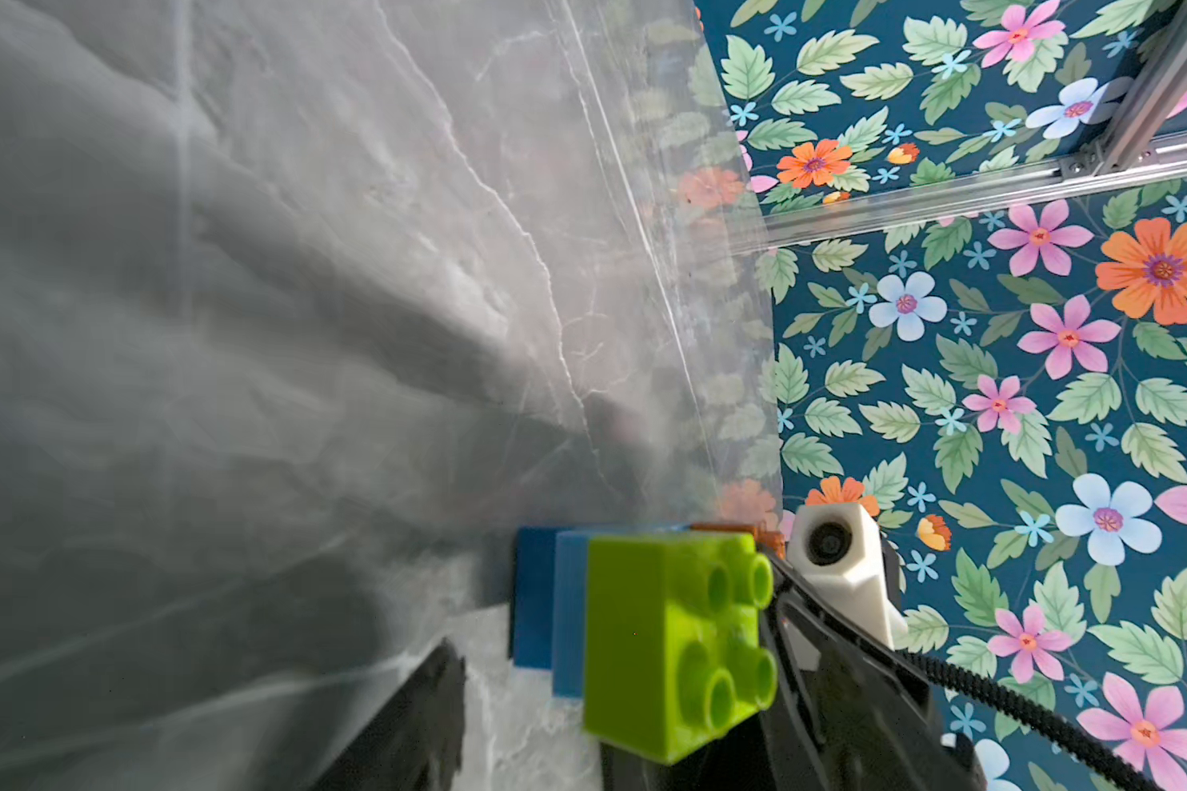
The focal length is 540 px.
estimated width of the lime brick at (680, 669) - 3.1 centimetres
